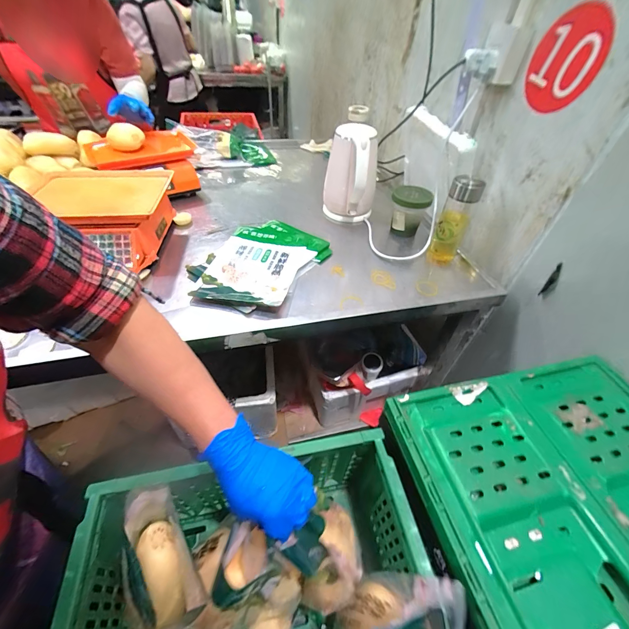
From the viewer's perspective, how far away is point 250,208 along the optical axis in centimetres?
89.0

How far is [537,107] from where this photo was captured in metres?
0.581

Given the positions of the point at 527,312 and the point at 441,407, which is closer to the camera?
the point at 441,407

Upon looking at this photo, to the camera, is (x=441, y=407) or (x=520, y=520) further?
(x=441, y=407)

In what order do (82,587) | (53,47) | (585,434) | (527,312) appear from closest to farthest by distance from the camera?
1. (82,587)
2. (585,434)
3. (527,312)
4. (53,47)

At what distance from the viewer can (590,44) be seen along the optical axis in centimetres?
46.4

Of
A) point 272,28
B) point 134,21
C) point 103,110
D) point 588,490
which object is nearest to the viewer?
point 588,490

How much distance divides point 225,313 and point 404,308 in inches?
14.07

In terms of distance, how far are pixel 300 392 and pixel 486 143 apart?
34.35 inches

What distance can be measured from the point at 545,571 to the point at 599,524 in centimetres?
9.3

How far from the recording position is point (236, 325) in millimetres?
601

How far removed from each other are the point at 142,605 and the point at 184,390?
0.670 ft

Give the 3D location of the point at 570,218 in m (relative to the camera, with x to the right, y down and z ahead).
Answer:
(0.460, -0.173, 0.537)

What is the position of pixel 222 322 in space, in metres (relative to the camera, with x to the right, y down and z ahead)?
(-0.186, 0.016, 0.603)

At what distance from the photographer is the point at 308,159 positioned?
3.816 feet

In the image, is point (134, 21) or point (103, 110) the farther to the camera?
point (134, 21)

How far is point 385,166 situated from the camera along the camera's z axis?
3.417 ft

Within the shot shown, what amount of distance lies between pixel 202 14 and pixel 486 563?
2715 mm

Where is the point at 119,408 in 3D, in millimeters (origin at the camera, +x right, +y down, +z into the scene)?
(-650, 314, 998)

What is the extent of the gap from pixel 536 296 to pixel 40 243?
79.4 cm

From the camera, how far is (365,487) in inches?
19.96

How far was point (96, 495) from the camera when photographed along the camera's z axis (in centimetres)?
37.0

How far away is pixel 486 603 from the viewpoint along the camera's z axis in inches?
11.66
